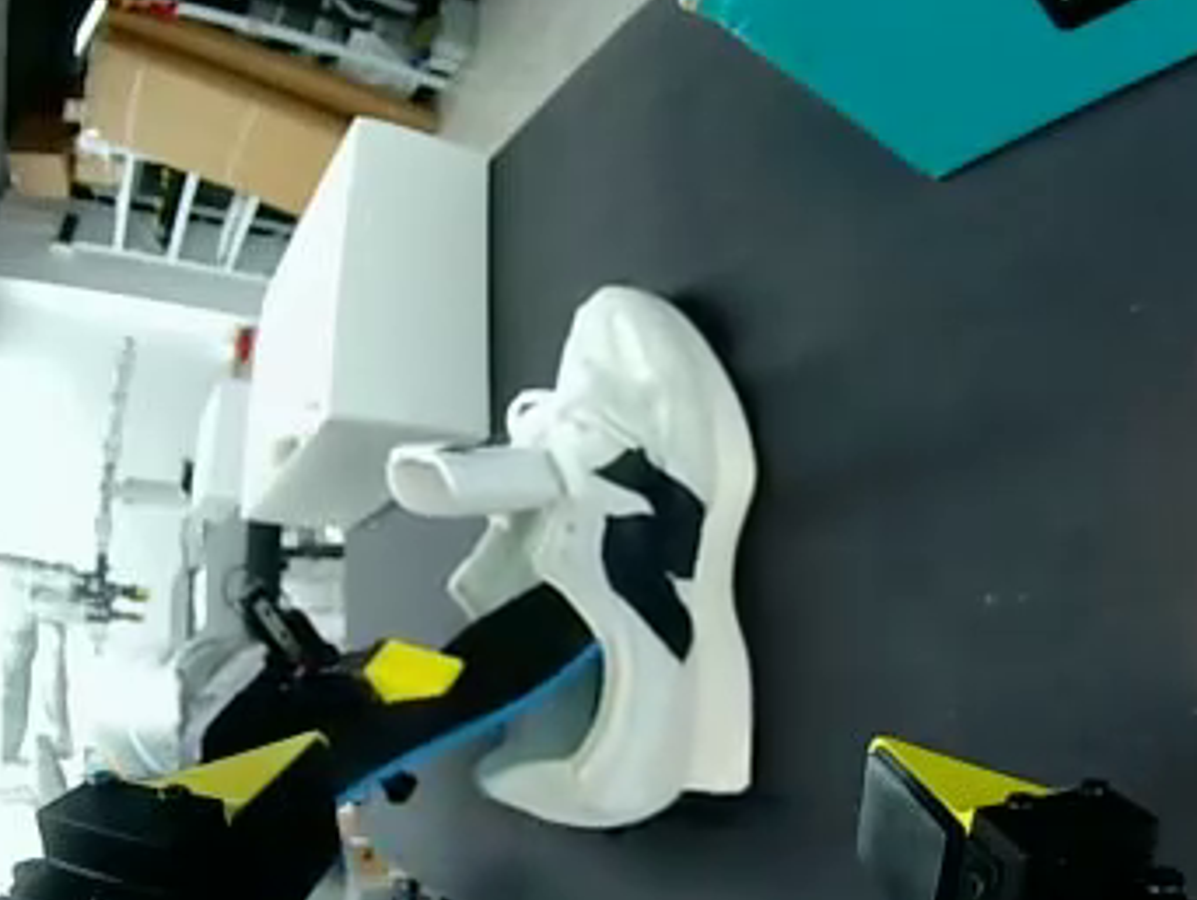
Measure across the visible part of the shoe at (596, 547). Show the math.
Real size ≈ 20.8 cm
Edges: (550, 389), (671, 799)
Size in the image = √((671 − 550)² + (799 − 389)²) = 427 px
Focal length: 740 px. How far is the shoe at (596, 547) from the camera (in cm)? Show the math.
Depth = focal length × real size / size in the image = 740 × 20.8 / 427 = 36.0 cm
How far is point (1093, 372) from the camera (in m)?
0.234
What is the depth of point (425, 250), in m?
0.612
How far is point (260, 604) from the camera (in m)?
0.341
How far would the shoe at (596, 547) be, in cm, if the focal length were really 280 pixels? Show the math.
Depth = focal length × real size / size in the image = 280 × 20.8 / 427 = 13.6 cm
